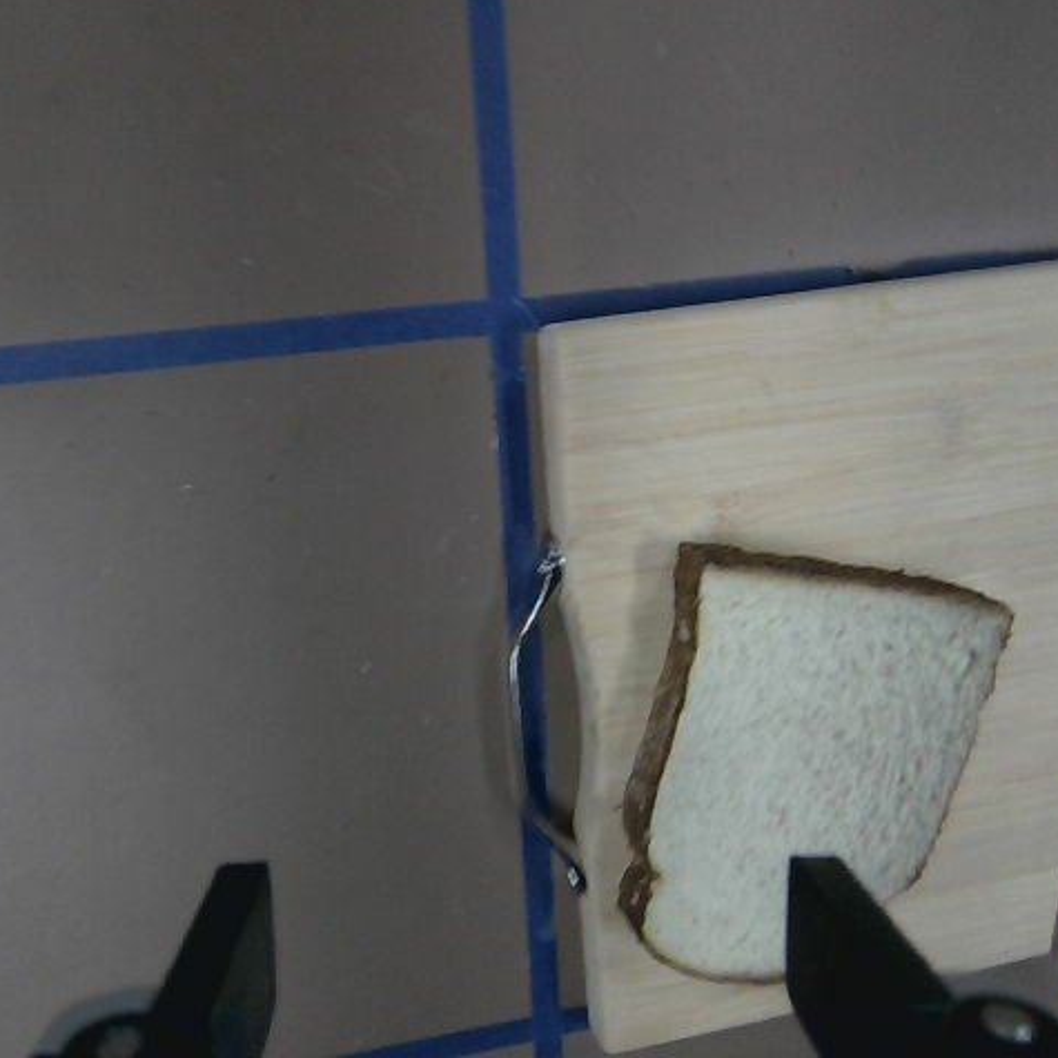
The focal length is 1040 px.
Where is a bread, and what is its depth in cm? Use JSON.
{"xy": [823, 691], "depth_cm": 30.9}
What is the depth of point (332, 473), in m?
0.294
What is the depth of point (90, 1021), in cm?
32.0
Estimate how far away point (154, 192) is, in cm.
26.9
